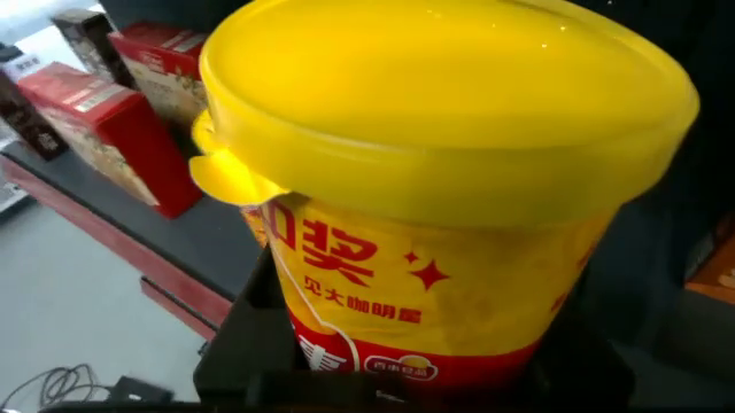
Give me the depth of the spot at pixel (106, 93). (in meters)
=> About 0.393 meters.
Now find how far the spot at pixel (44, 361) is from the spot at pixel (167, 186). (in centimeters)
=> About 161.6 centimeters.
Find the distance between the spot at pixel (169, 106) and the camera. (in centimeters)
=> About 53.5 centimeters.
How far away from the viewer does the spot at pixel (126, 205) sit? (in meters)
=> About 0.508 meters.
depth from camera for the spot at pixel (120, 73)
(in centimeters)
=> About 60.9 centimeters.
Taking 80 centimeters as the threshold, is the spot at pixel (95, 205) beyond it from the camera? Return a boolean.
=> False
